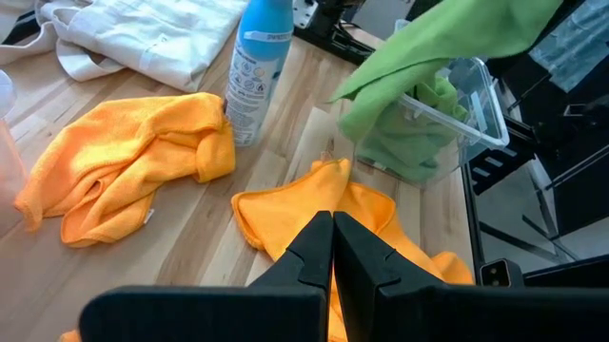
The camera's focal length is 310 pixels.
Operator: Please report the distance between the lens and the spot at pixel 587,55.
Robot: Around 248.4 cm.
Operator: depth from camera for the spot at pixel 531,99
Robot: It's roughly 286.2 cm from the lens.
Operator: Of the two, the spot at pixel 90,61 and the spot at pixel 576,251, which is closest to the camera?
Robot: The spot at pixel 90,61 is in front.
Operator: Depth to the spot at pixel 163,266, please.
Robot: I'd say 31.8 cm.
Operator: Please report the distance between the lens and the spot at pixel 480,133.
Robot: 40.4 cm from the camera.
Operator: What's the distance from my viewpoint to the spot at pixel 451,49?
Robot: Approximately 35.1 cm.
